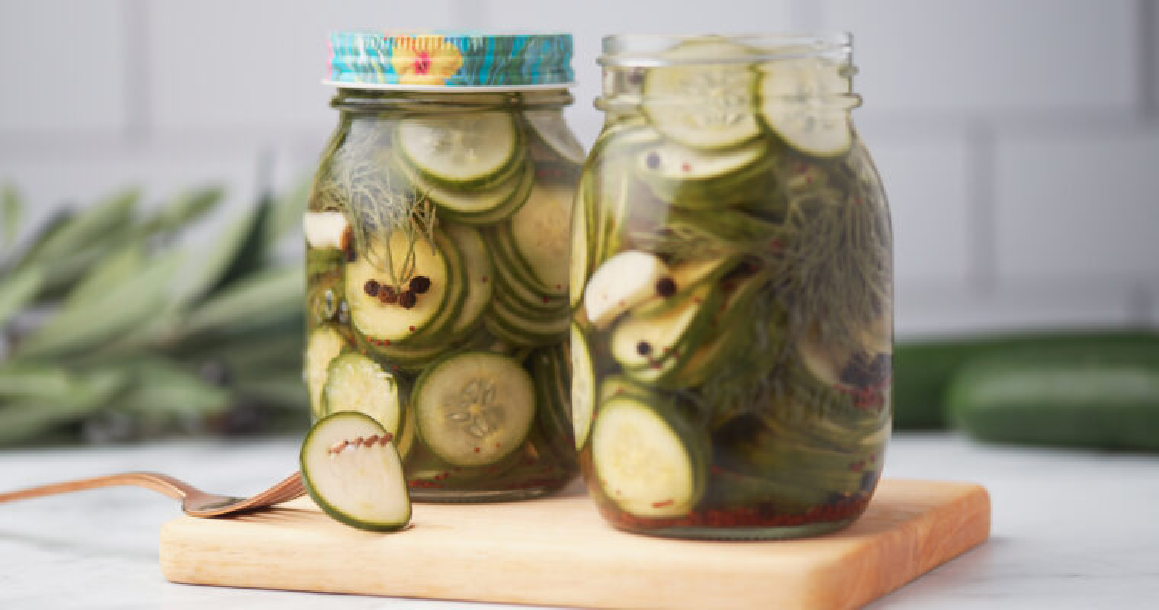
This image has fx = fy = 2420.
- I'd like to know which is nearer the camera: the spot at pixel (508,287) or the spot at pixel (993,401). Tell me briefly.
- The spot at pixel (508,287).
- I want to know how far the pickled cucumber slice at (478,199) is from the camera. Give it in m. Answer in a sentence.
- The camera is 0.703 m from the pickled cucumber slice at (478,199).
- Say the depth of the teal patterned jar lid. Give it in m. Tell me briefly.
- About 0.705 m from the camera.
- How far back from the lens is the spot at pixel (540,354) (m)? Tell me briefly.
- Roughly 0.715 m.
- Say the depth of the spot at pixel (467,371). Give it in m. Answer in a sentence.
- That's 0.706 m.
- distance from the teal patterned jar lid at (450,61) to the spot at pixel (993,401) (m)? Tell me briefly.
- approx 0.343 m
